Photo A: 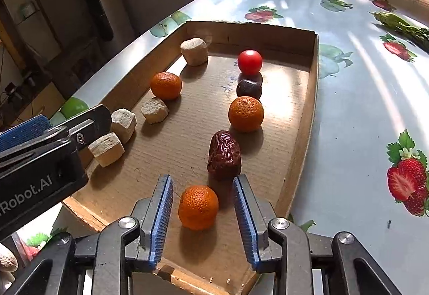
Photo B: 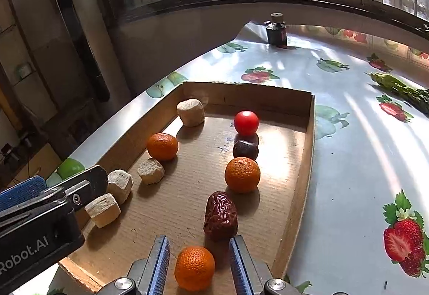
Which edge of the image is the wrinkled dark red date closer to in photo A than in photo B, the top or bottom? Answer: top
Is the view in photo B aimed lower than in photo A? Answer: no
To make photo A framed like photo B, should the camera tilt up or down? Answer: up
